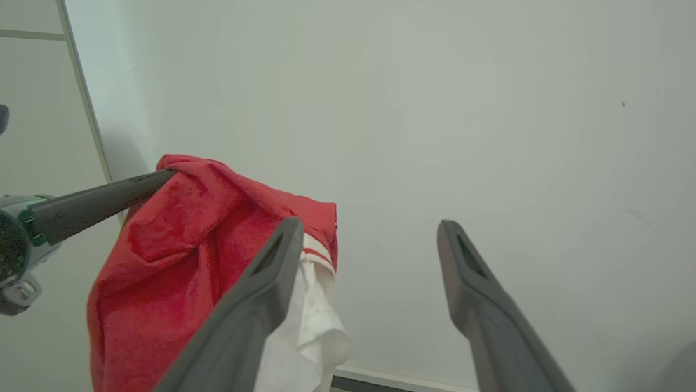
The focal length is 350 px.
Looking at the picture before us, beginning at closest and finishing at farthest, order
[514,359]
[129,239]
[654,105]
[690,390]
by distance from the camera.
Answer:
[514,359] → [129,239] → [690,390] → [654,105]

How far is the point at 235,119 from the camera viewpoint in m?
0.77

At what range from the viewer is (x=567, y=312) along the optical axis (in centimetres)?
54.1

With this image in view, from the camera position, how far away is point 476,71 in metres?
0.51

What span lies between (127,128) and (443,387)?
894 mm

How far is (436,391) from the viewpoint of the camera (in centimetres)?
69.8

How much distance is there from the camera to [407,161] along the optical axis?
1.984 feet

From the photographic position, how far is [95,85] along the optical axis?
0.73 m

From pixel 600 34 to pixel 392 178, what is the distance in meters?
0.37

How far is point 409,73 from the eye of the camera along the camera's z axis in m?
0.56

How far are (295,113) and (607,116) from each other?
52.3 centimetres

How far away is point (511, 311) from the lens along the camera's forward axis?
0.242ft

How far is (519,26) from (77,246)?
36.35 inches

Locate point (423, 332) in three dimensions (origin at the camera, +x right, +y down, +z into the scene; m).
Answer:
(0.153, 0.280, 0.689)

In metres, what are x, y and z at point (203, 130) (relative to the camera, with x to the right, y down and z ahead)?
(-0.333, -0.152, 0.822)

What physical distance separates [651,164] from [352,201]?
1.578 ft

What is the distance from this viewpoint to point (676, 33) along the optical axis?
1.271ft

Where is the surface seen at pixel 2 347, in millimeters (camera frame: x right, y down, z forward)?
(-626, 274, 627)

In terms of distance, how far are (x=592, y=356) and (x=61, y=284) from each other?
40.21 inches

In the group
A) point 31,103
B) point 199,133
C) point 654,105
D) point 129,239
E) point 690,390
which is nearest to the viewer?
point 129,239

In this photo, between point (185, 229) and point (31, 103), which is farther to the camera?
point (31, 103)

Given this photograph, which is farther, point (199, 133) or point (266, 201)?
point (199, 133)

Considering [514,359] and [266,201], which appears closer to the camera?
[514,359]
